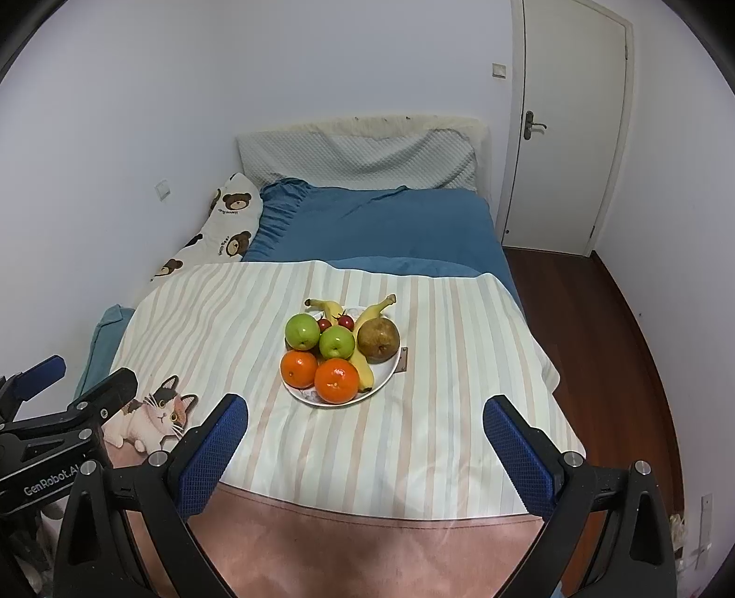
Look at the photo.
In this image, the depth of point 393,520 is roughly 11.1 in.
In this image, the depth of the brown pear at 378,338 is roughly 16.6 in.
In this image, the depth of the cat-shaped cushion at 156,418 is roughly 14.7 in.
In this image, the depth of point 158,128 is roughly 34.9 in.
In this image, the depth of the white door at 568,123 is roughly 46.3 in.
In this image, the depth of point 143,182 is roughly 35.6 in.
